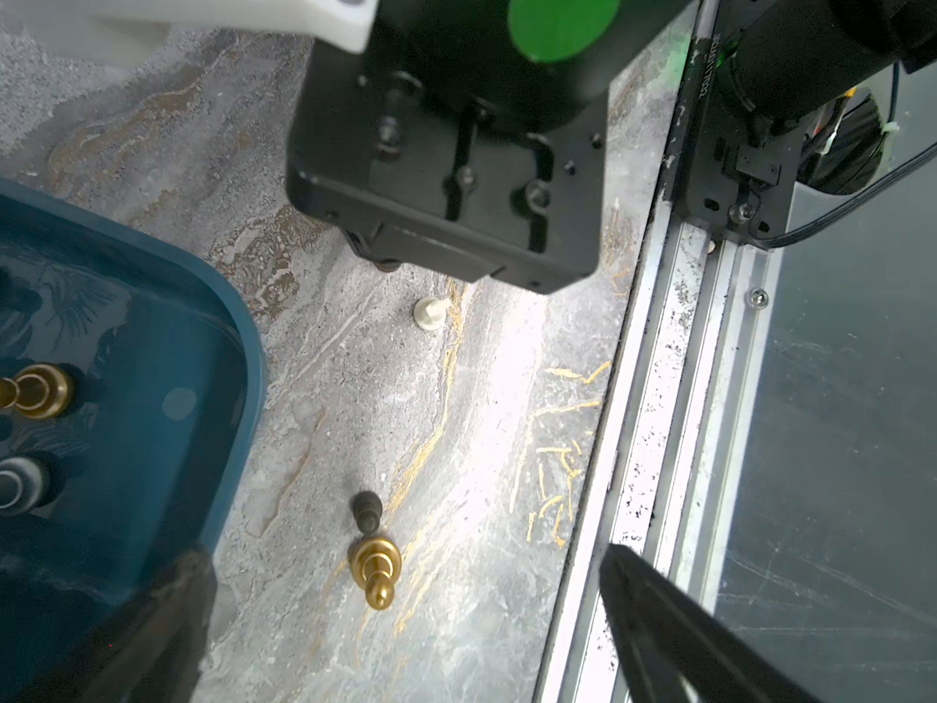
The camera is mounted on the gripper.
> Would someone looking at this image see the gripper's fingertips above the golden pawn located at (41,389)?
no
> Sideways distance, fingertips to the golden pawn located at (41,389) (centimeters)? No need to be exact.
left by 17 centimeters
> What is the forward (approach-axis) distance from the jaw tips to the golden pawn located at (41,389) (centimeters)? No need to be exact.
9 centimeters
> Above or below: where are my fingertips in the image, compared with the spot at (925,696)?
above
